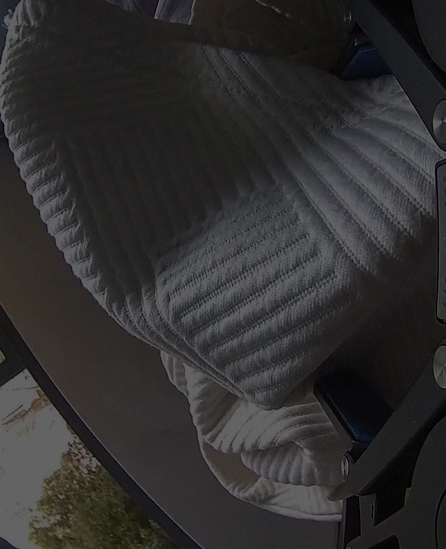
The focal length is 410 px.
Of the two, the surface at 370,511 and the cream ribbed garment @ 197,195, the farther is the cream ribbed garment @ 197,195.
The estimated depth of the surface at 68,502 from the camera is 105.7 cm.
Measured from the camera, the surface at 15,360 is 111.3 cm away.
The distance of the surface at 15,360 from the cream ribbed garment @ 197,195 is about 121.2 cm.
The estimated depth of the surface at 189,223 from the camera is 10.5 cm.
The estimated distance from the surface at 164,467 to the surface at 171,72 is 108.7 cm.
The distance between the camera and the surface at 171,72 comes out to 10.6 cm.
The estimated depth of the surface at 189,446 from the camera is 104.8 cm.
